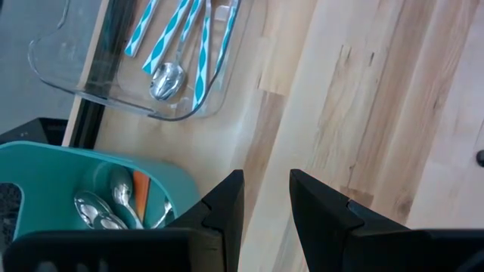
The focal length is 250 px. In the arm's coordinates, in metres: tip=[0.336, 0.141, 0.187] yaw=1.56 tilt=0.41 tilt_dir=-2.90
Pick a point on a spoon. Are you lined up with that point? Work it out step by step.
Spoon: at (122, 183)
Where the gripper would land: (270, 161)
Gap right in the image ≈ -0.186 m
Gap up in the image ≈ -0.028 m
Image right, in the arm's axes = (cos(yaw), sin(yaw)) = (cos(1.56), sin(1.56)) = (0.011, 1.000)
Image up, in the arm's axes = (-sin(yaw), cos(yaw)) = (-1.000, 0.011)
Move = gap right · image right + gap up · image up = -0.186 · (0.011, 1.000) + (-0.028) · (-1.000, 0.011) = (0.026, -0.186) m
Goal = tip + move = (0.336, 0.141) + (0.026, -0.186) = (0.362, -0.045) m
Length of the move = √(0.026² + (-0.186)²) = 0.188 m
Lined up (within 0.02 m)? 0.188 ≥ 0.02, so no
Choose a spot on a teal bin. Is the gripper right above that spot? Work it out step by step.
Teal bin: at (53, 171)
Where the gripper would land: (270, 161)
Gap right in the image ≈ -0.235 m
Gap up in the image ≈ -0.009 m
Image right, in the arm's axes = (cos(yaw), sin(yaw)) = (cos(1.56), sin(1.56)) = (0.011, 1.000)
Image up, in the arm's axes = (-sin(yaw), cos(yaw)) = (-1.000, 0.011)
Move = gap right · image right + gap up · image up = -0.235 · (0.011, 1.000) + (-0.009) · (-1.000, 0.011) = (0.006, -0.235) m
Goal = tip + move = (0.336, 0.141) + (0.006, -0.235) = (0.342, -0.094) m
Length of the move = √(0.006² + (-0.235)²) = 0.235 m
Lined up (within 0.02 m)? 0.235 ≥ 0.02, so no
